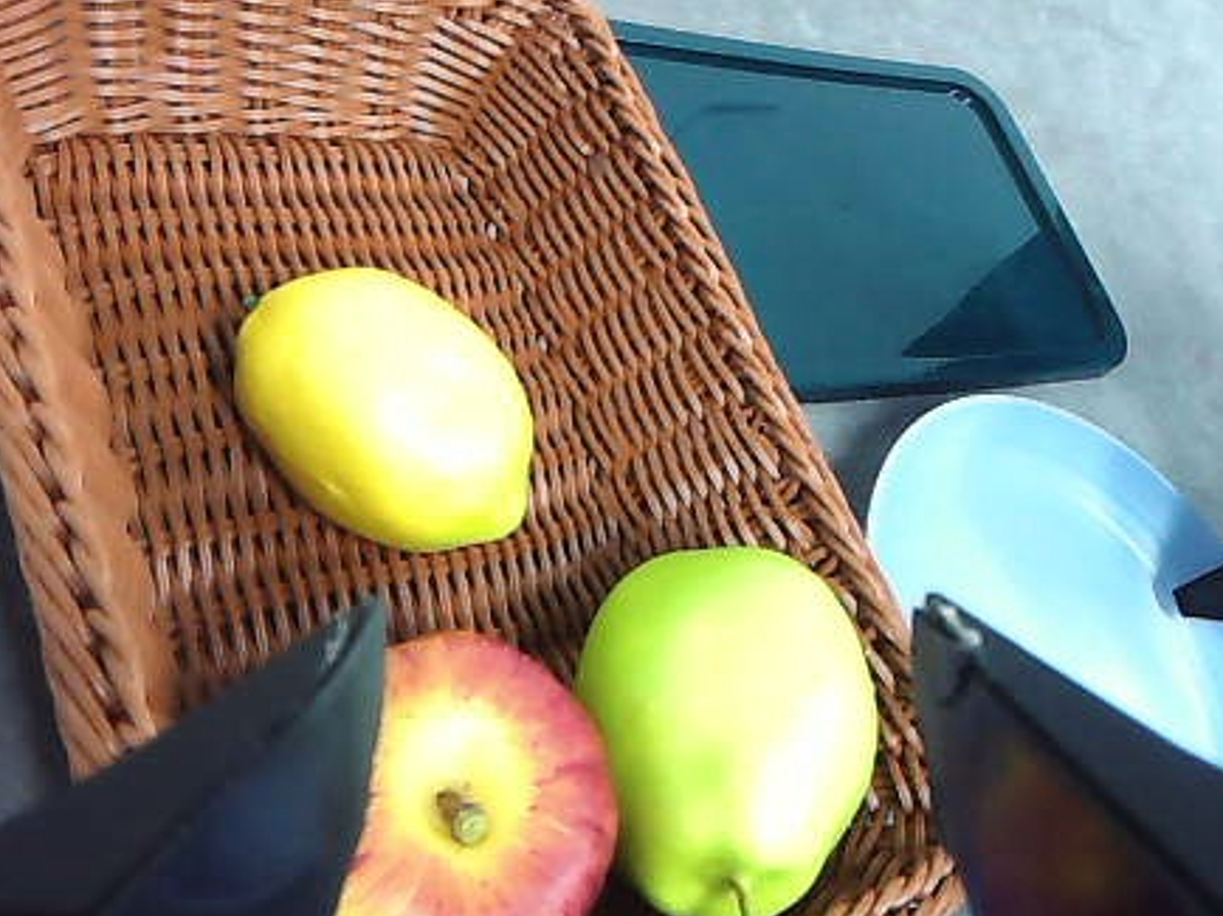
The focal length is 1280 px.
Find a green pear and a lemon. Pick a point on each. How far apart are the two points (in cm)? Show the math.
Green pear: pixel (731, 722), depth ≈ 26.2 cm
Lemon: pixel (381, 407), depth ≈ 28.5 cm
Difference across the image ≈ 10.0 cm
Depth difference = 28.5 − 26.2 = 2.3 cm
Distance = √(difference across the image² + depth difference²) = √(10.0² + 2.3²) = 10.3 cm
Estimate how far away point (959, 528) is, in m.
0.453
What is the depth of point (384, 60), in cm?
37.7
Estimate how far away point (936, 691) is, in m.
0.100
